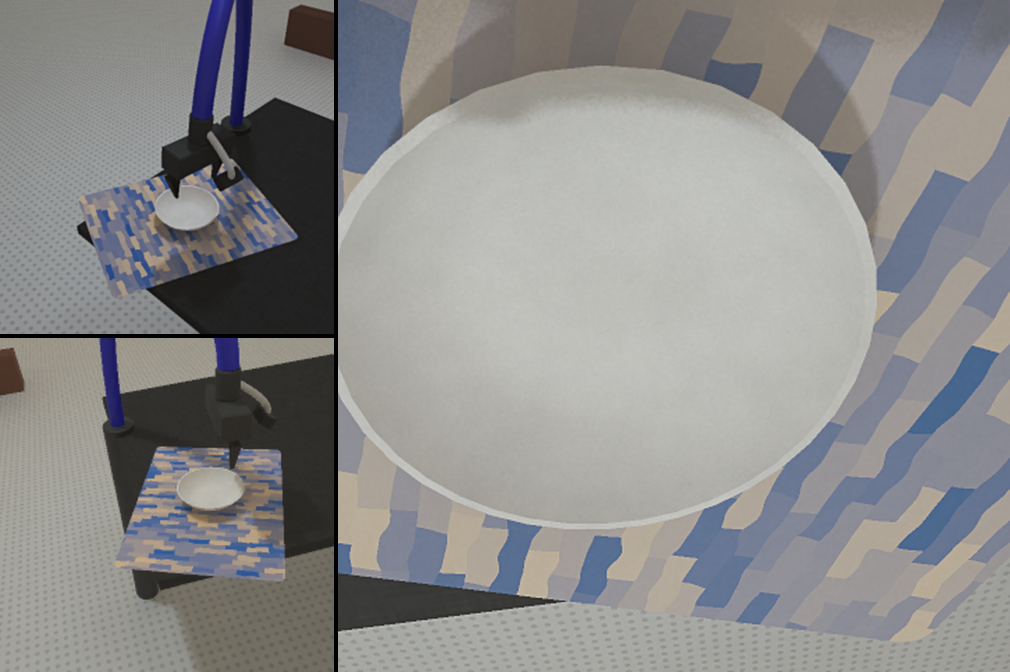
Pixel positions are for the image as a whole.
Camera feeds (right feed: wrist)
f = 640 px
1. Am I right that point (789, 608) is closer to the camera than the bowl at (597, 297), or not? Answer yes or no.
No
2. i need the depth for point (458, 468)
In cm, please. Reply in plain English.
The distance from the camera to point (458, 468) is 19.8 centimetres.
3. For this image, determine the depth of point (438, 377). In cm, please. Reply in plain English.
From the lens, point (438, 377) is about 19.2 centimetres away.
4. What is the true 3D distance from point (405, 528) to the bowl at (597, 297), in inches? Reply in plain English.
In the real scene, point (405, 528) and the bowl at (597, 297) are separated by 5.3 inches, point to point.
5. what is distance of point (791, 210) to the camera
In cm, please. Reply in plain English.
Relative to the camera, point (791, 210) sits at a depth of 17.1 centimetres.
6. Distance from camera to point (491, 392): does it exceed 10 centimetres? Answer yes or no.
Yes
